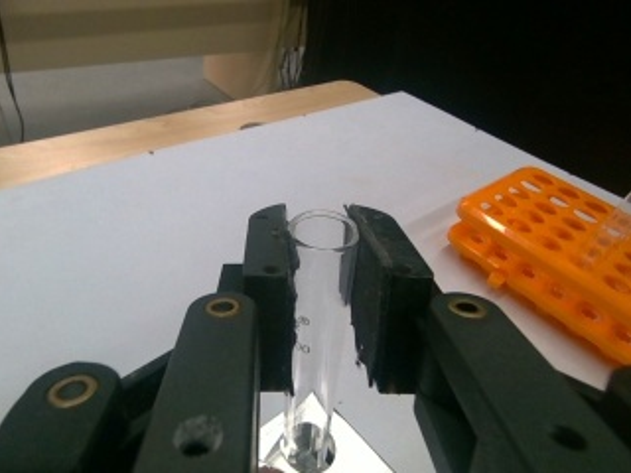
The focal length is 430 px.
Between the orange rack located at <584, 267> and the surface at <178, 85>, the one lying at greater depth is the surface at <178, 85>.
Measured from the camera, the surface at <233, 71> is 205 cm away.
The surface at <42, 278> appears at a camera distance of 26 cm.
